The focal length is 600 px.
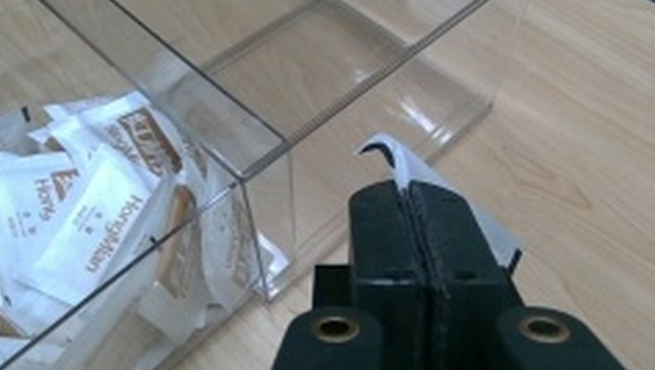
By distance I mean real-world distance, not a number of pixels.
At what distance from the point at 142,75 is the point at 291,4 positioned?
0.191 meters

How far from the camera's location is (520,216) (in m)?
0.328

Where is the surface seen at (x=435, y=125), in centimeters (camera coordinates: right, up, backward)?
(5.8, 3.2, -32.3)

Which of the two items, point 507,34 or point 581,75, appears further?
point 581,75

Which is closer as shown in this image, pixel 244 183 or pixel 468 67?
pixel 244 183

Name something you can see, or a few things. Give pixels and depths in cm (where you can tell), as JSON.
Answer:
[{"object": "white packet", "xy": [393, 153]}, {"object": "box", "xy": [415, 4], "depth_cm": 37.7}]

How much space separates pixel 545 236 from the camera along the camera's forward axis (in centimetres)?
32.1

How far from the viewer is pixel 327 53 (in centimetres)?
40.0

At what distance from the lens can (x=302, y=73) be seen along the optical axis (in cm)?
38.9

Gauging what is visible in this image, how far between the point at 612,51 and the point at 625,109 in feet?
0.171

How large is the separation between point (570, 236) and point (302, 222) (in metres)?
0.148

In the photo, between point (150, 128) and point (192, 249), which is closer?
point (192, 249)

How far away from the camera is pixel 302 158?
232 mm

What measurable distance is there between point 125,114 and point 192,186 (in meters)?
0.069

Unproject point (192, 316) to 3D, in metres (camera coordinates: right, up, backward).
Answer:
(-0.059, -0.058, -0.267)

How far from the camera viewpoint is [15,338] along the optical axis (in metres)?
0.229

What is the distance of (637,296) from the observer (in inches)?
11.83

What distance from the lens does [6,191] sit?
25.8cm
